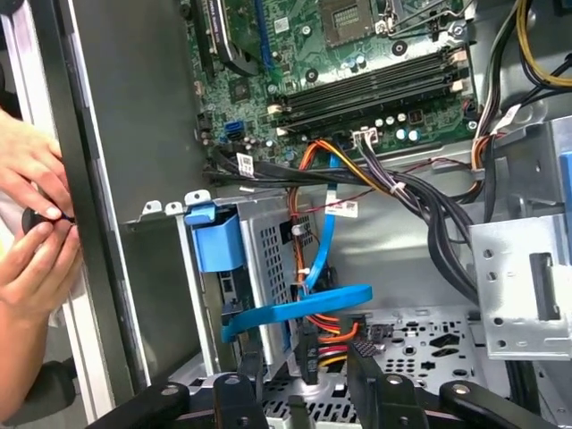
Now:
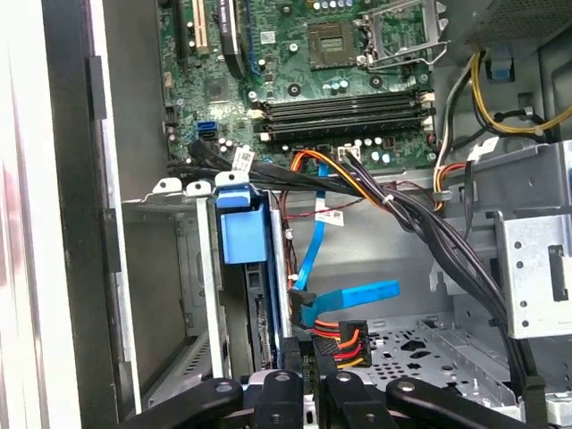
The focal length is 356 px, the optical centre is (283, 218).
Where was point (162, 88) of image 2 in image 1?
[192, 97]
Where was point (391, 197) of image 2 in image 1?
[400, 184]
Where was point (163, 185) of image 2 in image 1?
[149, 207]
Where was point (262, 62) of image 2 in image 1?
[275, 53]
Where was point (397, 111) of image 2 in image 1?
[423, 79]
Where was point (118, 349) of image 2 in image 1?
[129, 339]
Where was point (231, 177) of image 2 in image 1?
[197, 196]
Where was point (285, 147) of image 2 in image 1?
[304, 138]
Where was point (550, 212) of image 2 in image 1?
[549, 208]
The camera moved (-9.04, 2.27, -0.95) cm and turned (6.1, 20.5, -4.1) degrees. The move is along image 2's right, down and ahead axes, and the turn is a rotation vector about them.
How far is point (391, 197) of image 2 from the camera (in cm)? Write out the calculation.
Same point in image 1: (400, 184)
Lens distortion: small
Corrected for the turn = (400, 184) rotated by (-6.1, -20.5, 4.1) degrees = (269, 227)
Shift in x = 269 - 391 = -122 px
Pixels from centre = 269 - 283 = -14 px
Depth = (focal length * move right - pixels from centre * move ahead) / shift = (356 * (-9.04) - (-14) * (-0.95)) / (-122) = (-3218.24 - 13.3) / (-122) = -3231.54 / (-122) = 26.5 cm
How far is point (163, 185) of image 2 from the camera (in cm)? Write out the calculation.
Same point in image 1: (149, 207)
Lens distortion: small
Corrected for the turn = (149, 207) rotated by (-6.1, -20.5, 4.1) degrees = (-28, 230)
Shift in x = -28 - 163 = -191 px
Pixels from centre = -28 - 283 = -311 px
Depth = (focal length * move right - pixels from centre * move ahead) / shift = (356 * (-9.04) - (-311) * (-0.95)) / (-191) = (-3218.24 - 295.45) / (-191) = -3513.69 / (-191) = 18.4 cm
